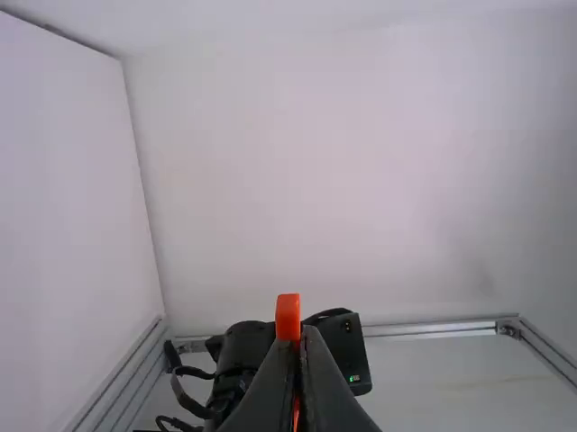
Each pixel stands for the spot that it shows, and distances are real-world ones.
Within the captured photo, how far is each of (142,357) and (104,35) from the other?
0.710 meters

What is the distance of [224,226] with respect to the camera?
0.965 m

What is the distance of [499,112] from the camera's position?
0.876 meters

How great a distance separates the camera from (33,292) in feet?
1.785

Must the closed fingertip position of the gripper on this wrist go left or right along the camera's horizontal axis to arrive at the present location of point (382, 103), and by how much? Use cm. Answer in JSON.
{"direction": "right", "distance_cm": 21.7}

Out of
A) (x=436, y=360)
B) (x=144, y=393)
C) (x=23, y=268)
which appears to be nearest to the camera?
(x=23, y=268)

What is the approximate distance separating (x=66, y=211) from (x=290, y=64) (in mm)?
596

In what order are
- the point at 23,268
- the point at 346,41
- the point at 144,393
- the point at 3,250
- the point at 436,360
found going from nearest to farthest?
1. the point at 3,250
2. the point at 23,268
3. the point at 144,393
4. the point at 346,41
5. the point at 436,360

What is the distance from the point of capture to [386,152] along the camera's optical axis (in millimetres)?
907

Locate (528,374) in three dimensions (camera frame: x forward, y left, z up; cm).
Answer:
(84.0, -56.0, -37.5)

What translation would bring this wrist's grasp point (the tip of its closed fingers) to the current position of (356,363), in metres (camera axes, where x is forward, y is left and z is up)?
(0.171, -0.045, -0.075)

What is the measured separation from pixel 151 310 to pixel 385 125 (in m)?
0.786

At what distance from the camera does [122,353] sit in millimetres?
779

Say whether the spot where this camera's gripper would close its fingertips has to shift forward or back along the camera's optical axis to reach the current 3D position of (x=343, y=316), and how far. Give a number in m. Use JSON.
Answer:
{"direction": "forward", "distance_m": 0.187}

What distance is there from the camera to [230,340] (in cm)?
29.5

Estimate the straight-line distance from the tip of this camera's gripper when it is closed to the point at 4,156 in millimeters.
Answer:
608

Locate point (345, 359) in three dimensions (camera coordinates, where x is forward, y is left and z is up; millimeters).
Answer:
(266, -37, -106)

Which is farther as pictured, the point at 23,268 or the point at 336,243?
the point at 336,243

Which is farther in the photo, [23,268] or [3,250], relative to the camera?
[23,268]

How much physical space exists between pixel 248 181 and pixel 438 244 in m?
0.541

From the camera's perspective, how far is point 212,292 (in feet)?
3.308

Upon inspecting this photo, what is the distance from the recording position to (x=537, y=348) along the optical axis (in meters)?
0.882

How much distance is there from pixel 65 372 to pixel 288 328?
2.287ft

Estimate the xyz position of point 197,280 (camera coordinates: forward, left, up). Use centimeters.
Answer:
(100.2, 28.0, -17.4)

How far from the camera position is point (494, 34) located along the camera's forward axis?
33.06 inches

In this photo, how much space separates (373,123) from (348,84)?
4.60 inches

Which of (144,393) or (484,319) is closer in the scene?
(144,393)
